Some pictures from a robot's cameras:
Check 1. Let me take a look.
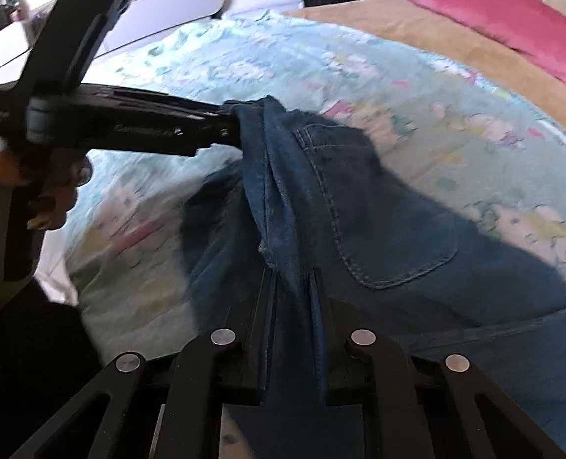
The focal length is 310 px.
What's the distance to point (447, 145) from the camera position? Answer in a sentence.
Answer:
Point (447, 145) sits 29.7 centimetres from the camera.
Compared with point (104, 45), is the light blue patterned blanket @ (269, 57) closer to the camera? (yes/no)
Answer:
Yes.
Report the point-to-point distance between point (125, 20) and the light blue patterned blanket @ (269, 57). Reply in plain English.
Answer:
Straight-line distance, point (125, 20) to the light blue patterned blanket @ (269, 57): 100.9 centimetres.
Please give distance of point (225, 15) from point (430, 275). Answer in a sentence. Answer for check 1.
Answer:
A straight line from point (225, 15) to point (430, 275) would be 158.4 centimetres long.
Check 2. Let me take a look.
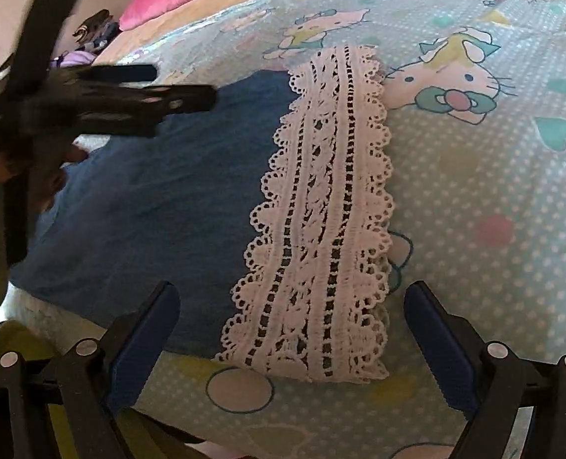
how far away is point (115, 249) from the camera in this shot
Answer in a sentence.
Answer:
The range from the camera to point (115, 249) is 20.2 centimetres.
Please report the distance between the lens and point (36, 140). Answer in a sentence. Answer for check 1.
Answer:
The distance from the camera to point (36, 140) comes out to 9.4 centimetres.
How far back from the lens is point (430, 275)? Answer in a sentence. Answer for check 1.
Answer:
Relative to the camera, point (430, 275) sits at a depth of 17.7 centimetres.
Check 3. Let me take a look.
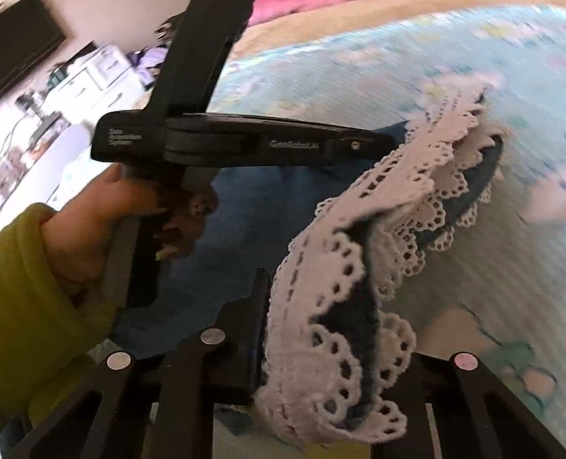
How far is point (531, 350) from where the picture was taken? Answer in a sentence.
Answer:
The distance between the lens and point (531, 350) is 9.9 centimetres.
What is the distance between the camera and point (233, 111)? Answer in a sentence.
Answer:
The image puts point (233, 111) at a depth of 45.8 centimetres.
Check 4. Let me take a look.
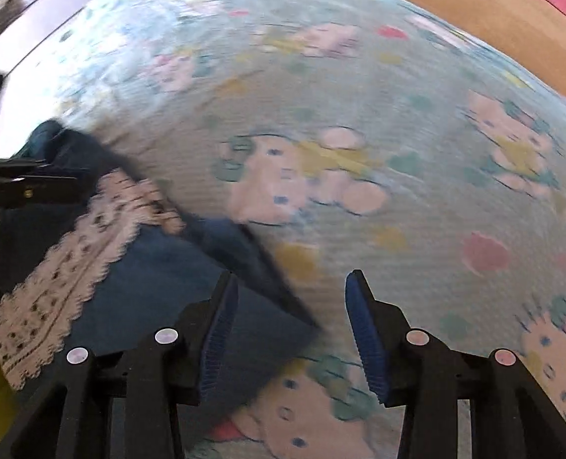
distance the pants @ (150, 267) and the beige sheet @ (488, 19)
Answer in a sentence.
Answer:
The 3D distance between the pants @ (150, 267) and the beige sheet @ (488, 19) comes to 48.4 centimetres.
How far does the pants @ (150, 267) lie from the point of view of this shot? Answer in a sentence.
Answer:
Relative to the camera, the pants @ (150, 267) sit at a depth of 18.8 centimetres.
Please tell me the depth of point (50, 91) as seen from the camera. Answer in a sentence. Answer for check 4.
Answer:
The camera is separated from point (50, 91) by 38.4 centimetres.
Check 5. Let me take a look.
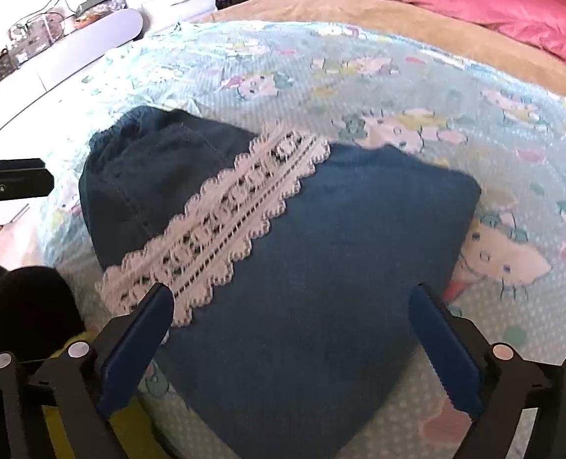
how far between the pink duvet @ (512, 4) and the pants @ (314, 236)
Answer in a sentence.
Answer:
The distance of the pink duvet @ (512, 4) from the pants @ (314, 236) is about 85.5 centimetres.
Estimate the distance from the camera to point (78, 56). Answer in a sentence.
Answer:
The depth of point (78, 56) is 102.7 centimetres.
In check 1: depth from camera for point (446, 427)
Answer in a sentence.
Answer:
Seen from the camera, point (446, 427) lies at a depth of 5.0 centimetres.
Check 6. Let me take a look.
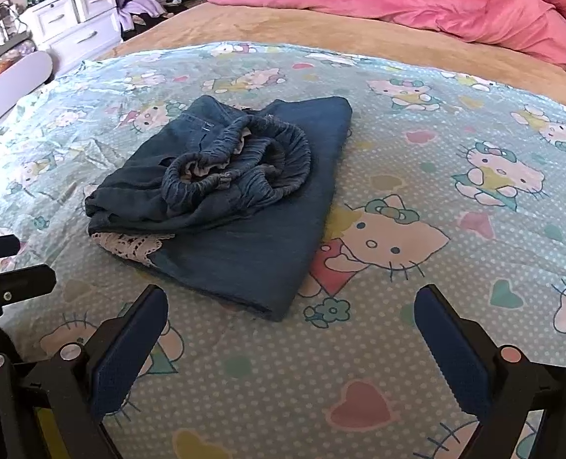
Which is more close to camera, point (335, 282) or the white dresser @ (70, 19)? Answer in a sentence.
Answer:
The nearer to the camera, of point (335, 282) and the white dresser @ (70, 19), is point (335, 282).
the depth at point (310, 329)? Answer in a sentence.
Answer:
Point (310, 329) sits 17.9 centimetres from the camera.
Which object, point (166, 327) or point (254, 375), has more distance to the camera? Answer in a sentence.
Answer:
Between point (254, 375) and point (166, 327), the one that lies farther from the camera is point (166, 327).
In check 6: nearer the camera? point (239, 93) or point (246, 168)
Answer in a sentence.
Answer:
Measured from the camera, the closer of point (239, 93) and point (246, 168) is point (246, 168).
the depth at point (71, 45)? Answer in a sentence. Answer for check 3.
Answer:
The depth of point (71, 45) is 147.9 centimetres.
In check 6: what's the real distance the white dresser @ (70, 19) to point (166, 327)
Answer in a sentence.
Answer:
Measured point to point, the white dresser @ (70, 19) and point (166, 327) are 181.6 centimetres apart.
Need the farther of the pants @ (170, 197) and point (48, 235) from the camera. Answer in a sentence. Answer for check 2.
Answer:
Of the pants @ (170, 197) and point (48, 235), the one sitting further away is point (48, 235).
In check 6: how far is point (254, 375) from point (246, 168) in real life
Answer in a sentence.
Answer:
Point (254, 375) lies at a distance from point (246, 168) of about 14.9 centimetres.
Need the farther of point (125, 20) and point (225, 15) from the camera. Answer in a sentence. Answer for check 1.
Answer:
Of the pair point (125, 20) and point (225, 15), the one farther out is point (225, 15).
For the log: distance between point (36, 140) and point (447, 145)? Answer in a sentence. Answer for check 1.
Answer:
The distance of point (36, 140) from point (447, 145) is about 35.8 centimetres.
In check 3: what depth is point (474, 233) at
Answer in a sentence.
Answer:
Relative to the camera, point (474, 233) sits at a depth of 15.1 centimetres.
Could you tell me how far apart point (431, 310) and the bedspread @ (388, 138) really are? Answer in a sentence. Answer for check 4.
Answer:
Measured point to point, point (431, 310) and the bedspread @ (388, 138) are 13.2 centimetres apart.
